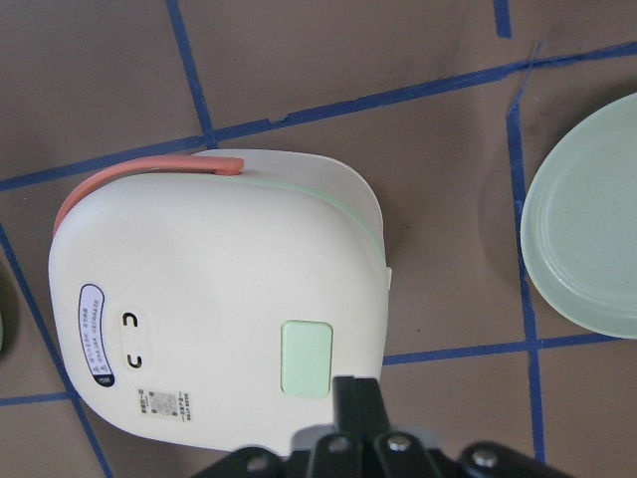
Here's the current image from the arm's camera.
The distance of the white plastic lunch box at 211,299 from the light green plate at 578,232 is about 0.29 m.
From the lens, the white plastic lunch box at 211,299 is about 0.23 m away.
